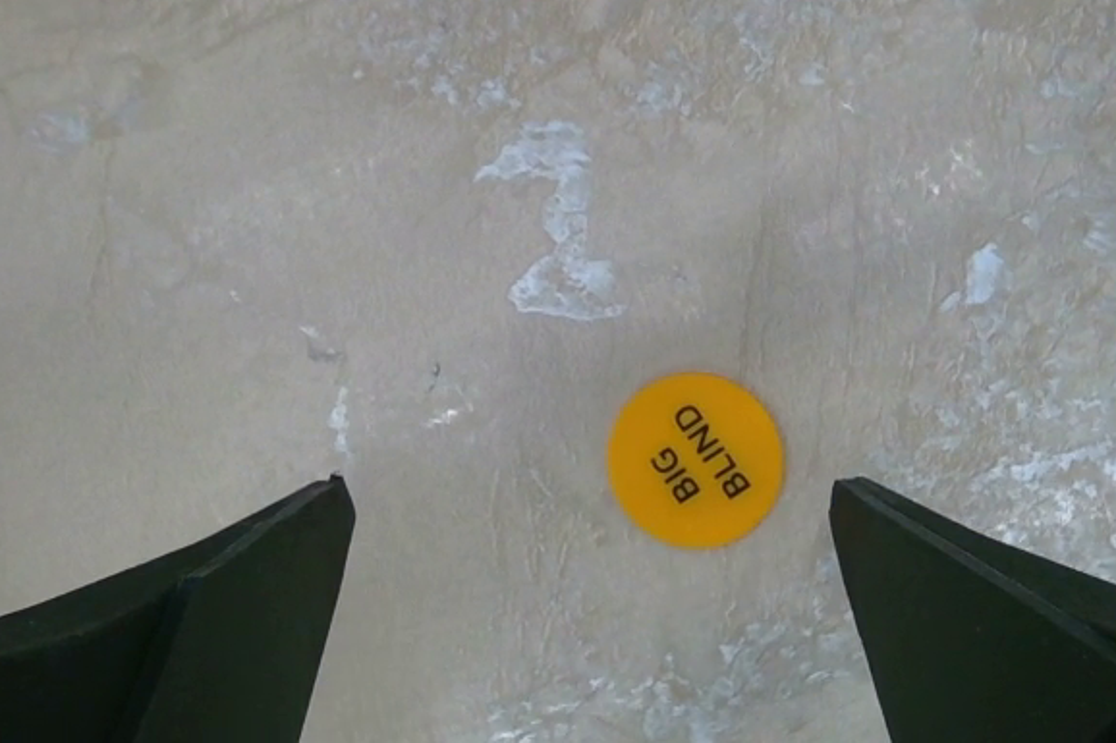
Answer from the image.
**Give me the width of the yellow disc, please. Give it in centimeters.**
around 4.9 cm

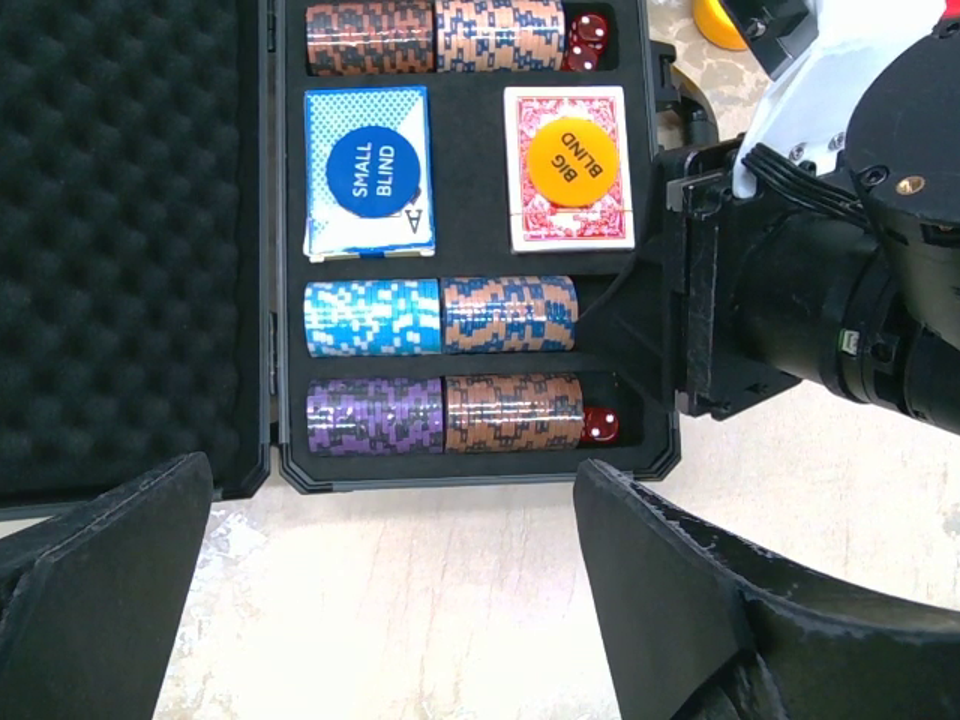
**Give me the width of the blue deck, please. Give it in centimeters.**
around 6.4 cm

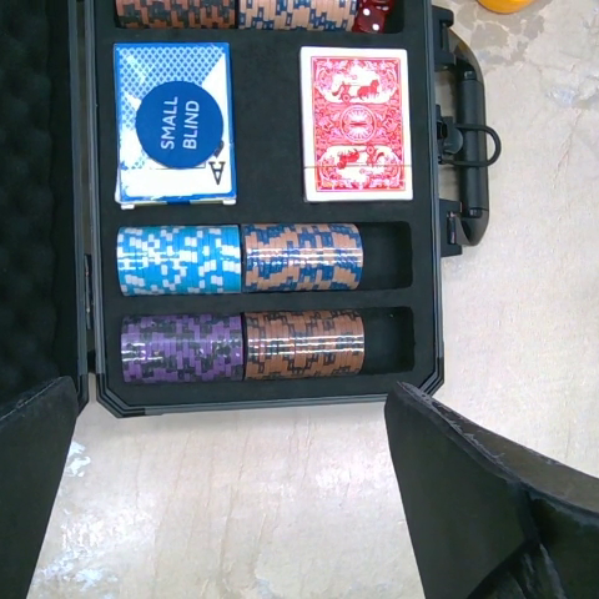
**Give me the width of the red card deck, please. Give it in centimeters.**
around 6.4 cm

